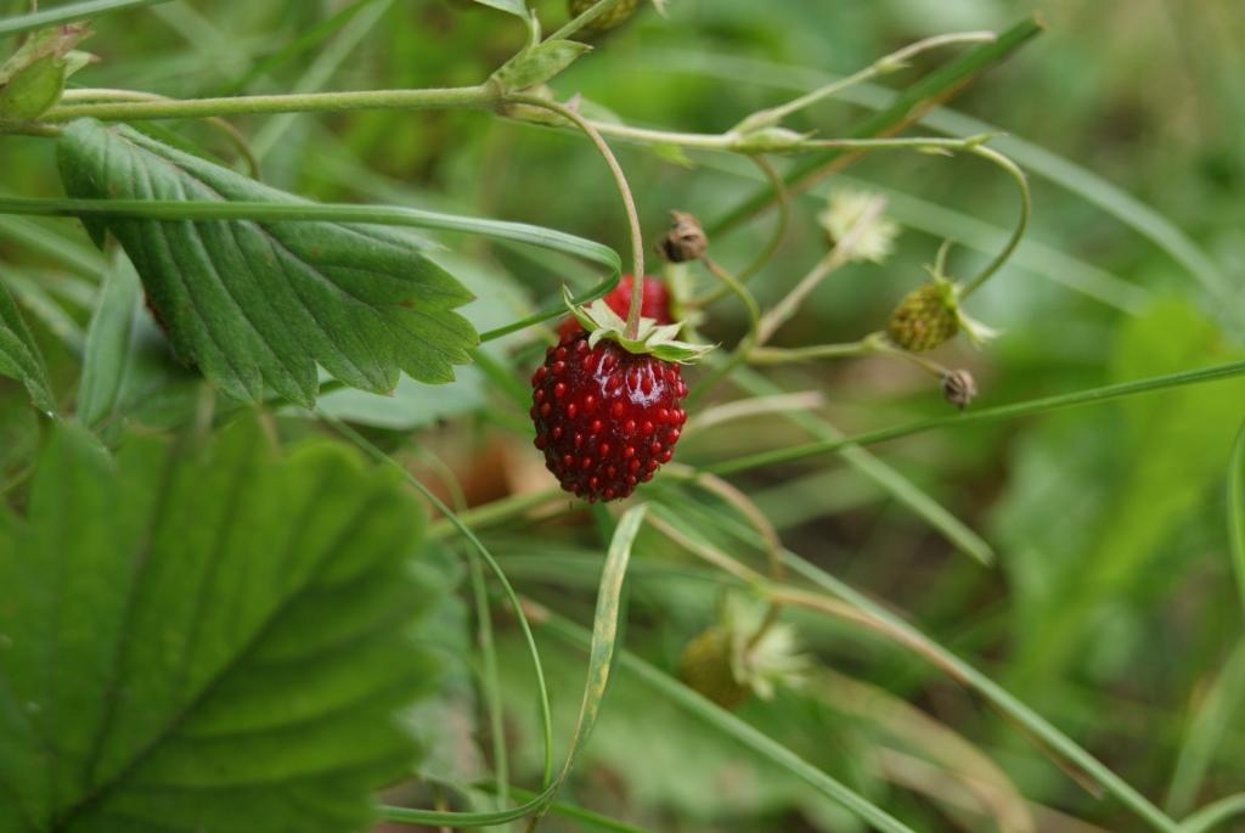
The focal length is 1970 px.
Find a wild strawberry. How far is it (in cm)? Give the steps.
Location: (610, 403)
Opposite edges: (582, 497), (642, 317)
Size in pixels = sqrt((642 - 582)^2 + (497 - 317)^2) = 190 px
Physical size: about 1.4 cm
Distance from the camera = focal length * physical size / size in pixels = 1970 * 1.4 / 190 = 14.5 cm
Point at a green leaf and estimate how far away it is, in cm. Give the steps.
Location: (269, 276)
Opposite edges: (63, 172), (452, 370)
Size in pixels = sqrt((452 - 63)^2 + (370 - 172)^2) = 436 px
Physical size: about 3.2 cm
Distance from the camera = focal length * physical size / size in pixels = 1970 * 3.2 / 436 = 14.5 cm
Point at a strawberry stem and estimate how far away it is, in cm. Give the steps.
Location: (623, 192)
Opposite edges: (556, 102), (637, 336)
Size in pixels = sqrt((637 - 556)^2 + (336 - 102)^2) = 248 px
Physical size: about 1.8 cm
Distance from the camera = focal length * physical size / size in pixels = 1970 * 1.8 / 248 = 14.3 cm
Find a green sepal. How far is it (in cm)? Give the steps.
Location: (643, 337)
Opposite edges: (567, 308), (703, 356)
Size in pixels = sqrt((703 - 567)^2 + (356 - 308)^2) = 144 px
Physical size: about 1.1 cm
Distance from the camera = focal length * physical size / size in pixels = 1970 * 1.1 / 144 = 15.0 cm
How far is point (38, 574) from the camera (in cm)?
12.0
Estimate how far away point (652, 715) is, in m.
0.231
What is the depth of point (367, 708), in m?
0.121
